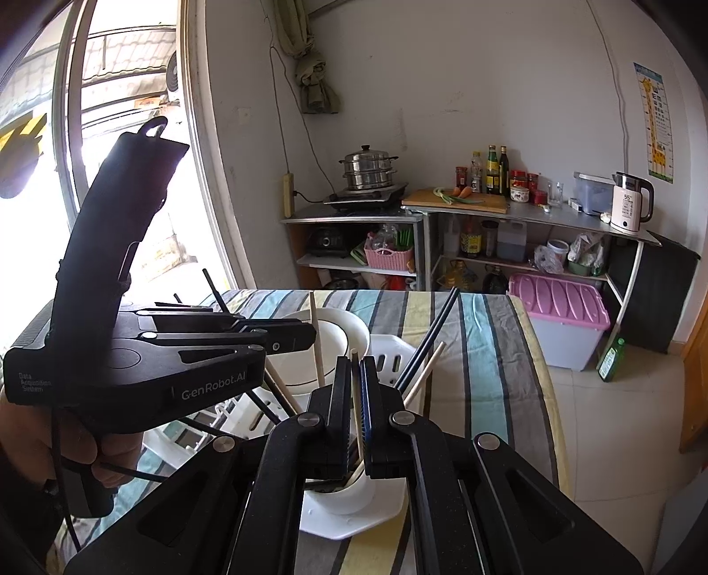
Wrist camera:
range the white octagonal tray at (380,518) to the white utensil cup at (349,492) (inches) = 2.0
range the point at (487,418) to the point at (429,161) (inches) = 55.3
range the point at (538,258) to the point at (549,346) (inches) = 17.6
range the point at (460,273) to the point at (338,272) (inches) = 28.4
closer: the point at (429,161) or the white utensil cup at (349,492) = white utensil cup at (349,492)
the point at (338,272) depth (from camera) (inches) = 65.5
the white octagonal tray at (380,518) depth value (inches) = 7.2
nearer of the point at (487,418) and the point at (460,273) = point at (487,418)
